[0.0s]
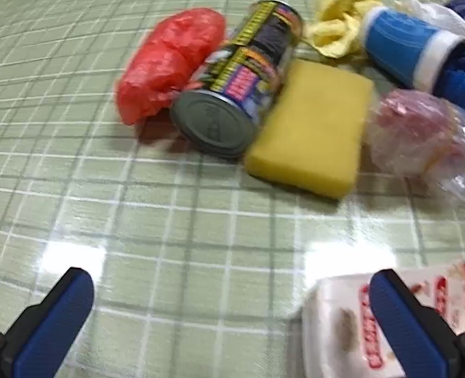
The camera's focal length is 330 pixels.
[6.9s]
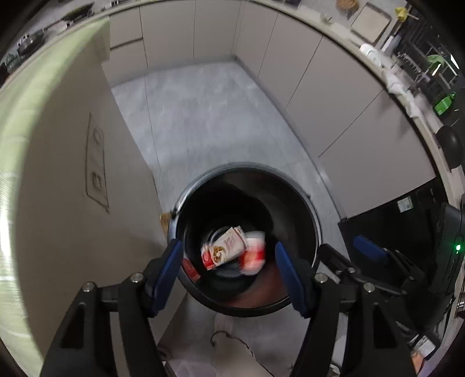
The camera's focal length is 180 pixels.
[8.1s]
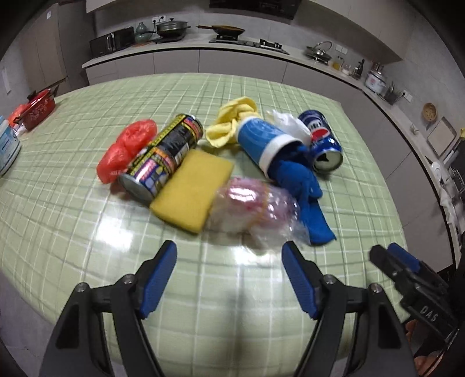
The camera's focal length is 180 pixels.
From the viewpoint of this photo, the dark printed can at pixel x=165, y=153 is 197 millimetres away.
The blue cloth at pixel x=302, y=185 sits 191 millimetres from the camera.
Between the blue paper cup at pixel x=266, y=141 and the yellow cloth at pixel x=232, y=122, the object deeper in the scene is the yellow cloth.
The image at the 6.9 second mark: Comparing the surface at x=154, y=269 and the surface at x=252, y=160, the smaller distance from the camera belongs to the surface at x=154, y=269.
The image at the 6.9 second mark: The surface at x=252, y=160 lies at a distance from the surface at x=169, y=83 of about 1037 millimetres.
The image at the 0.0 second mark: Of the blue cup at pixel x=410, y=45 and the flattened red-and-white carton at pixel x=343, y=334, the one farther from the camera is the blue cup.
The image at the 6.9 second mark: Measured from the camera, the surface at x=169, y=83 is 1263 millimetres away.
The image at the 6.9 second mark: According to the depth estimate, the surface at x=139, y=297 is 67 millimetres from the camera.
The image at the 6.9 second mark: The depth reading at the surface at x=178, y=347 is 708 millimetres.
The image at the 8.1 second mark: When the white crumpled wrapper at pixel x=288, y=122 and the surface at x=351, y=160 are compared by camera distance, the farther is the surface at x=351, y=160.
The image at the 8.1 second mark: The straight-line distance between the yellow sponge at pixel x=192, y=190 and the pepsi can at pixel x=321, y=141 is 195 millimetres.
